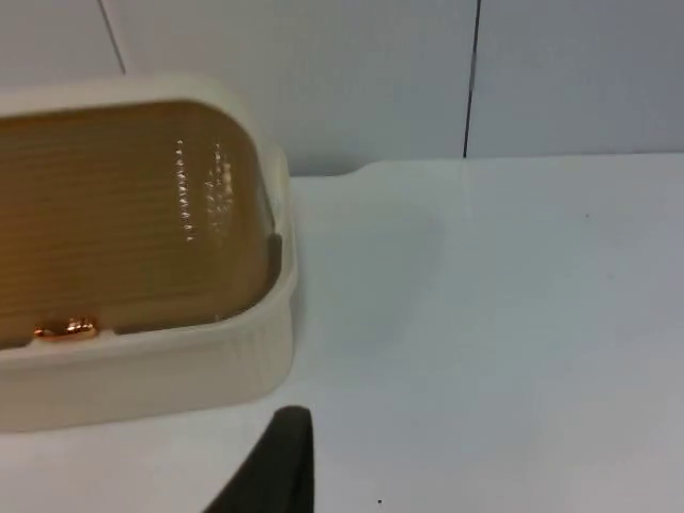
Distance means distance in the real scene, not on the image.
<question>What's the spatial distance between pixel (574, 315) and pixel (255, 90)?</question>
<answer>~43.5 cm</answer>
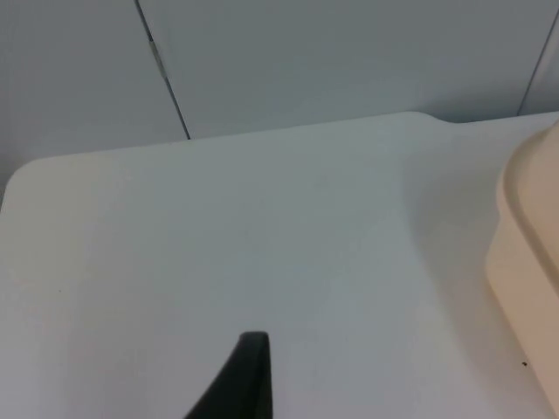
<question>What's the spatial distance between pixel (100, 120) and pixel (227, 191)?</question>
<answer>~16.2 cm</answer>
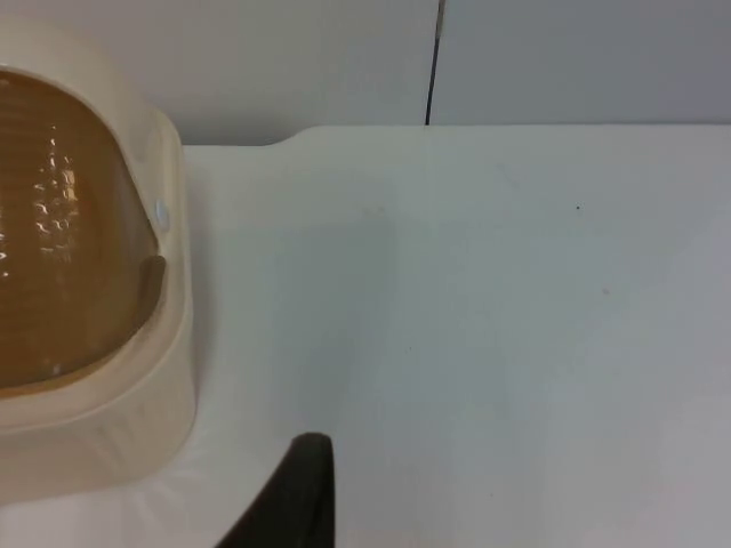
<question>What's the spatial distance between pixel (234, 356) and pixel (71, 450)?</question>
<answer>~15.9 cm</answer>
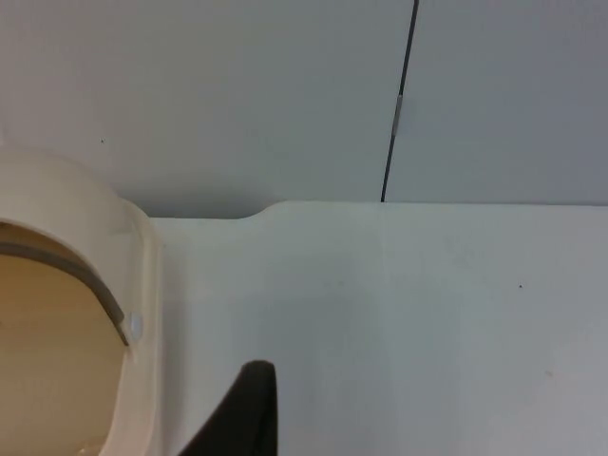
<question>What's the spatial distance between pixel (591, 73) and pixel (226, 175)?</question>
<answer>~36.0 cm</answer>
